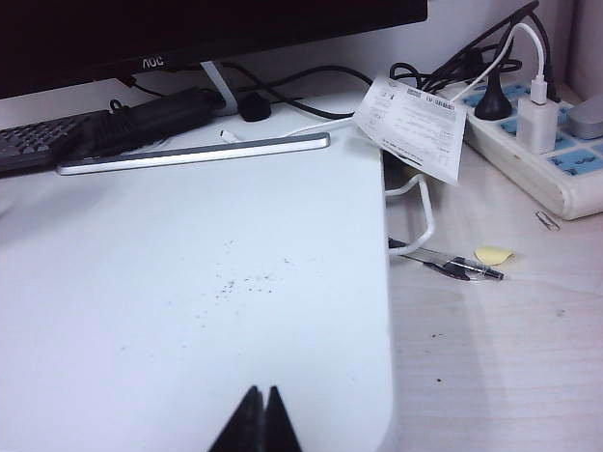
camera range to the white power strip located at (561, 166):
360 mm
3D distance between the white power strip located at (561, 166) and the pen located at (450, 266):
130 mm
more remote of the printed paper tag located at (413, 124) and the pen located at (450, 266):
the printed paper tag
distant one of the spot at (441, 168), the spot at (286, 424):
the spot at (441, 168)
